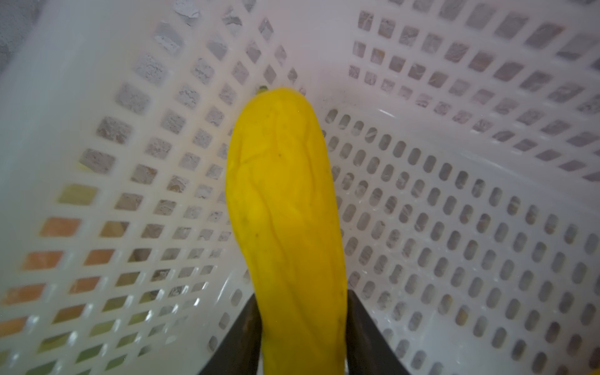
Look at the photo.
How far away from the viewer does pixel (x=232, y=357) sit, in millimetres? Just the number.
61
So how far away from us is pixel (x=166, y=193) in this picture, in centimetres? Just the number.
8.7
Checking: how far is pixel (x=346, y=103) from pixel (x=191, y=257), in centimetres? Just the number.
12.8
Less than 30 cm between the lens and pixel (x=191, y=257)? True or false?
true
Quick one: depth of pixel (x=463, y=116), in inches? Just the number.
4.2
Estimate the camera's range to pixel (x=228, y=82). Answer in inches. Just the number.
3.5
